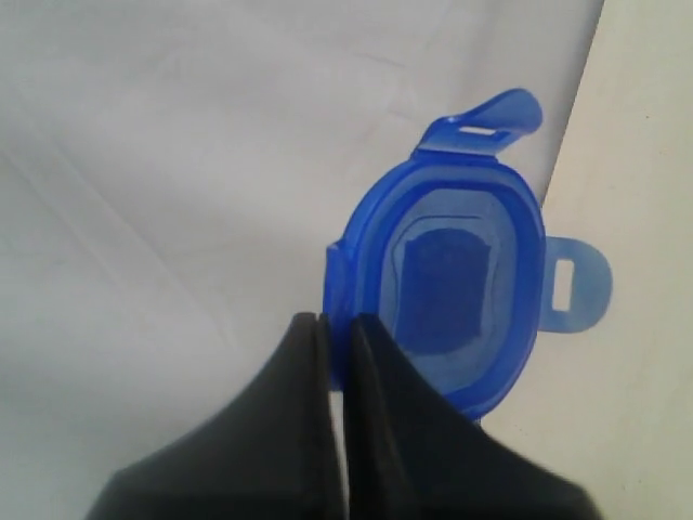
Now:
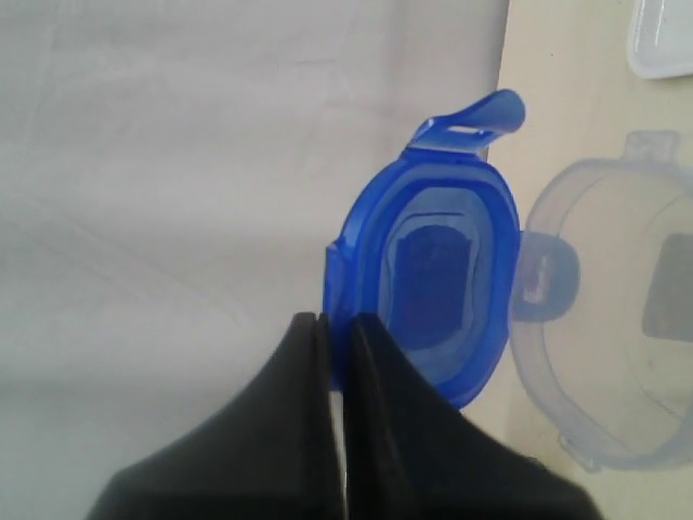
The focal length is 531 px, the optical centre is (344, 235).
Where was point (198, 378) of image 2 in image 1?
[137, 393]
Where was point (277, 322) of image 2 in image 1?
[260, 342]
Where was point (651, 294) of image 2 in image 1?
out of view
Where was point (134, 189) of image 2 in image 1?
[133, 128]
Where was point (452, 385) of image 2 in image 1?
moved
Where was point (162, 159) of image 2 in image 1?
[180, 105]
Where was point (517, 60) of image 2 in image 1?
[583, 122]
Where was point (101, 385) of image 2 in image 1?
out of view
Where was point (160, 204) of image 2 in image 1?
[160, 156]
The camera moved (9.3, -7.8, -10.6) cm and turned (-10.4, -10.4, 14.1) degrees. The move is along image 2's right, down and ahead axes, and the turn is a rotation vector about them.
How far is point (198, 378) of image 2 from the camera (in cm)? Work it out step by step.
Match in image 1: (137, 393)
Lens distortion: small
Without the rotation = (137, 393) rotated by (10.4, 10.4, -14.1) degrees = (276, 318)
Shift in x = 276 - 198 = 78 px
Pixels from centre = 276 - 344 = -68 px
Depth = (focal length * move right - pixels from centre * move ahead) / shift = (531 * 9.3 - (-68) * (-10.6)) / 78 = (4938.3 - 720.8) / 78 = 4217.5 / 78 = 54.1 cm
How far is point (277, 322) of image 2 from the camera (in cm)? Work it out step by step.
Match in image 1: (260, 342)
Lens distortion: small
Without the rotation = (260, 342) rotated by (10.4, 10.4, -14.1) degrees = (373, 249)
Shift in x = 373 - 277 = 96 px
Pixels from centre = 373 - 344 = 29 px
Depth = (focal length * move right - pixels from centre * move ahead) / shift = (531 * 9.3 - 29 * (-10.6)) / 96 = (4938.3 - (-307.4)) / 96 = 5245.7 / 96 = 54.6 cm
